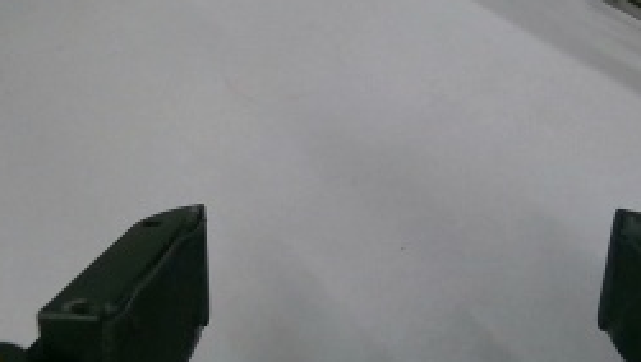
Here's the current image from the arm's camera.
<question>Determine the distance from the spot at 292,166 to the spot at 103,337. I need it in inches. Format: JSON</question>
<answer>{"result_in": 4.0}</answer>
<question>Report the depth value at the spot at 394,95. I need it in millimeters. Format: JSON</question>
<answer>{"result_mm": 172}</answer>
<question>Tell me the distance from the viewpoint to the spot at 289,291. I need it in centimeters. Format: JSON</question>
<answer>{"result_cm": 13.6}</answer>
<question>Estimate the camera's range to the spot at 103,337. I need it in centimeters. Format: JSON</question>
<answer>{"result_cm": 6.2}</answer>
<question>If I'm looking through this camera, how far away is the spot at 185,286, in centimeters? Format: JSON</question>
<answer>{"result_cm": 8.4}</answer>
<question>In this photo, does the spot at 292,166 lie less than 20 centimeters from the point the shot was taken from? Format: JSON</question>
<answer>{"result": true}</answer>
